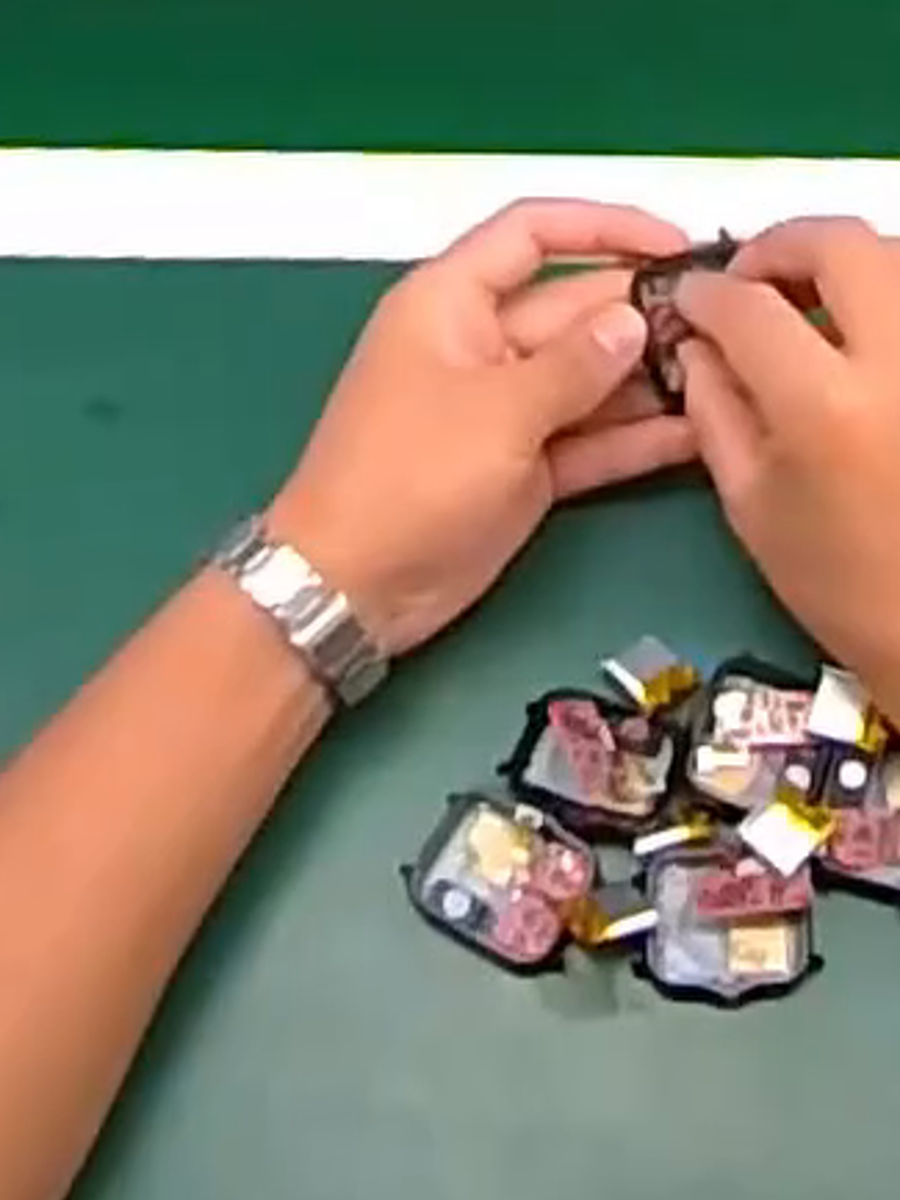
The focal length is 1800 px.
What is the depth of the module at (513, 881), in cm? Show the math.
Endpoints: (425, 839), (574, 939)
True span ≈ 4.8 cm
Span in the image = sqrt((574 - 425)^2 + (939 - 839)^2) = 179 px
Distance from the camera = focal length * true span / span in the image = 1800 * 4.8 / 179 = 48.3 cm
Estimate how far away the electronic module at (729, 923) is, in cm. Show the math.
Endpoints: (643, 942), (815, 942)
True span ≈ 4.5 cm
Span in the image = 815 - 643 = 172 px
Distance from the camera = focal length * true span / span in the image = 1800 * 4.5 / 172 = 47.1 cm
